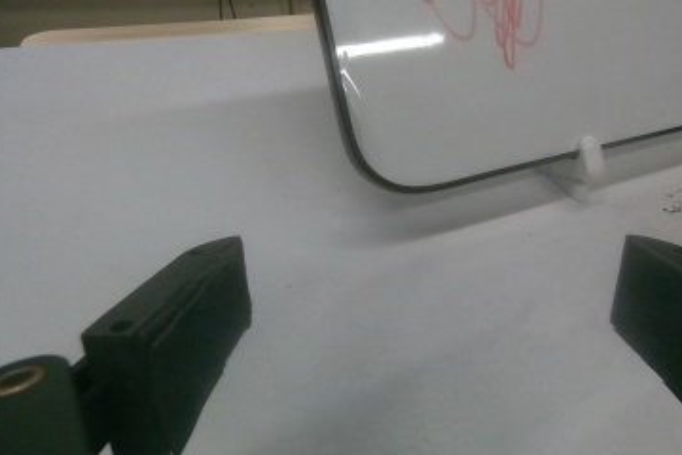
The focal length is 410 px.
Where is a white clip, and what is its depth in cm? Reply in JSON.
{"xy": [573, 173], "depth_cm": 22.9}
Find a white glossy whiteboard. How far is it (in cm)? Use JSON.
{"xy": [478, 82], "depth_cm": 19.6}
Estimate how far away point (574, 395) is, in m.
0.16
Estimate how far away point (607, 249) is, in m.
0.21
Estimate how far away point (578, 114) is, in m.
0.22
